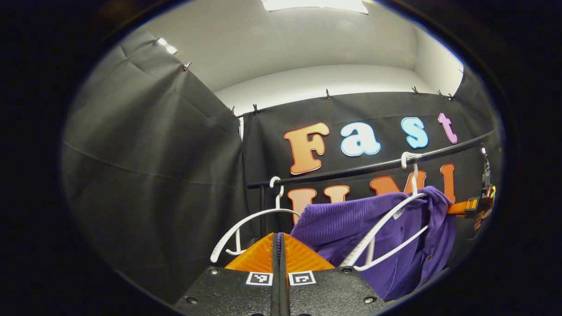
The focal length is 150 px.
Can you tell me which is farther away, the black rail near 354,170 or the surface at 399,177?
The surface at 399,177
The surface at 261,115 or the surface at 184,222, which one's closer?
The surface at 184,222
Given 30 inches, is the surface at 265,108 nearer the camera than that? (yes/no)
No
Note to self: check how much farther the surface at 259,165 is from the camera than the surface at 277,240.
Roughly 32.1 inches
What's the distance from my viewpoint to the surface at 260,163?
Roughly 36.7 inches
Let me check the distance from the surface at 259,165 to the black rail near 354,170.
Roughly 28.5 inches
how far the surface at 265,108 from the surface at 260,163
Roughly 19.6 inches
